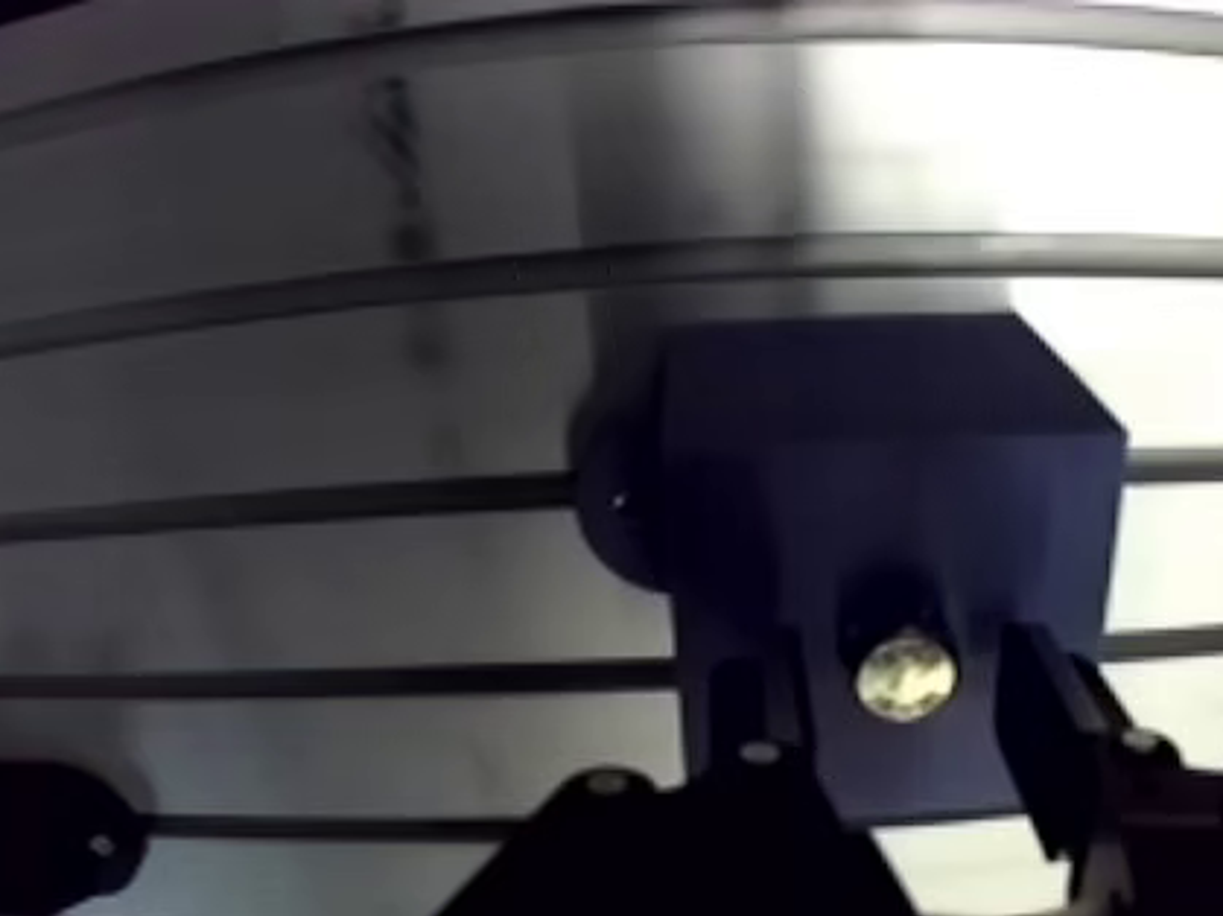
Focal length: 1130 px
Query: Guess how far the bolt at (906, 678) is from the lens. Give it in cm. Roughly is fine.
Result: The estimated depth of the bolt at (906, 678) from the camera is 18 centimetres.
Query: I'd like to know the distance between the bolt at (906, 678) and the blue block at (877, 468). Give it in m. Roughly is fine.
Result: The segment joining the bolt at (906, 678) and the blue block at (877, 468) has a length of 0.03 metres.
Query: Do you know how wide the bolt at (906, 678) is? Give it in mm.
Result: The span of the bolt at (906, 678) from edge to edge is 16 millimetres.
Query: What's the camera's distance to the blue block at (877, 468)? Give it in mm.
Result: The estimated depth of the blue block at (877, 468) from the camera is 170 millimetres.
